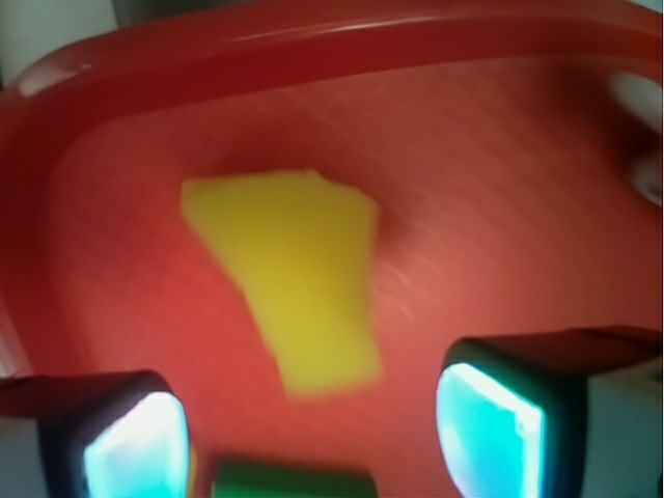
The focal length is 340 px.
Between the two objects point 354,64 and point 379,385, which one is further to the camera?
point 379,385

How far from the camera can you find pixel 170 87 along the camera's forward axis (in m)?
0.089

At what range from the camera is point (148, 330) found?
11.1cm

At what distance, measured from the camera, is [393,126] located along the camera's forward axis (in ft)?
0.329

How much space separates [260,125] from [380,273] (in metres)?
0.059

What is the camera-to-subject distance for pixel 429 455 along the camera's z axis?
0.139 metres

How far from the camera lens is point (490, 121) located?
10.2 centimetres

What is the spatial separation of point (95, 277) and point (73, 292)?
0.010m

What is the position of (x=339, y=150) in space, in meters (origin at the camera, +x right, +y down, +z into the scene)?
(0.007, -0.030, 0.101)

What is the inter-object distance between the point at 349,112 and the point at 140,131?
5.9 cm

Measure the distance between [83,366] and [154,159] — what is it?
77 millimetres

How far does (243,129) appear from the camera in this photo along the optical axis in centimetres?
9.7

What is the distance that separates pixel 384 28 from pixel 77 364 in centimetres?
14.1

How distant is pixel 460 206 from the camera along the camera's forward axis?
109mm

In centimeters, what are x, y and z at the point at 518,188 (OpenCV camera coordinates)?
(6.6, -2.2, 10.9)

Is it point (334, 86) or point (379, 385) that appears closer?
point (334, 86)

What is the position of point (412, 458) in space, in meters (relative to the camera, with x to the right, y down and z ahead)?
(0.040, 0.085, 0.138)

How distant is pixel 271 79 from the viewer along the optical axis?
93 mm

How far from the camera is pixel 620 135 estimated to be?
10.4cm
